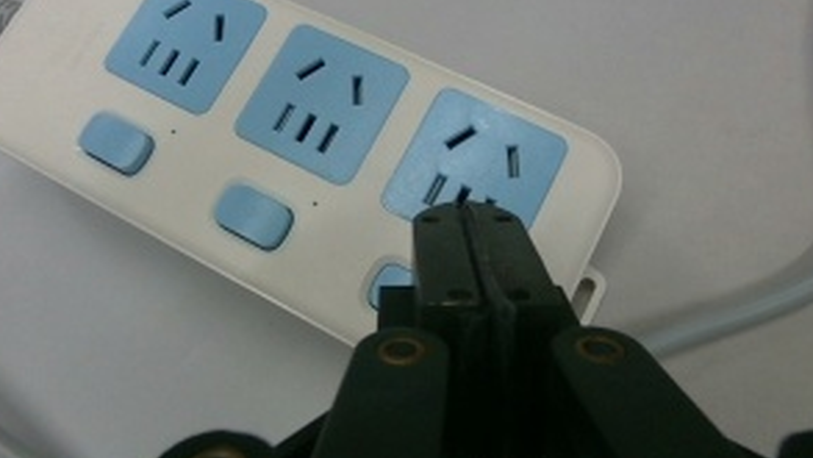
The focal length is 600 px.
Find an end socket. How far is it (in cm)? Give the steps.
Pixel: (478, 156)
Endpoints: (412, 143), (540, 204)
Span in pixels = sqrt((540 - 412)^2 + (204 - 143)^2) = 142 px
Actual span: about 3.3 cm
Depth = focal length * actual span / span in pixels = 600 * 3.3 / 142 = 13.9 cm
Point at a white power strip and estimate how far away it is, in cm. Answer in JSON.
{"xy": [298, 140], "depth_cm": 14.6}
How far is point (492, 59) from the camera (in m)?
0.18
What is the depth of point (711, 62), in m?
0.17
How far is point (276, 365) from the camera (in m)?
0.16
